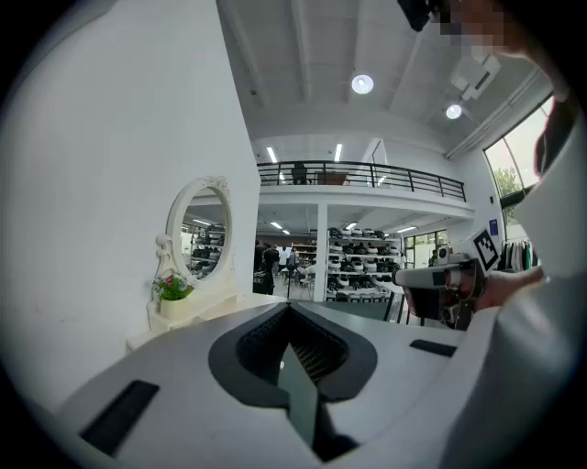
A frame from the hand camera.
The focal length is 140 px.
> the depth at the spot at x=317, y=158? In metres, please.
5.087 m
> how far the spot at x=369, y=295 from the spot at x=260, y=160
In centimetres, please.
616.8 cm
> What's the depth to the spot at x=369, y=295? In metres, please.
3.096 m
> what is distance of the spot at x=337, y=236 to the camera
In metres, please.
3.187 m
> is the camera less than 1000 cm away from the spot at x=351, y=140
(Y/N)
Y
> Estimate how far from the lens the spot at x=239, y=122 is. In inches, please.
39.3 in
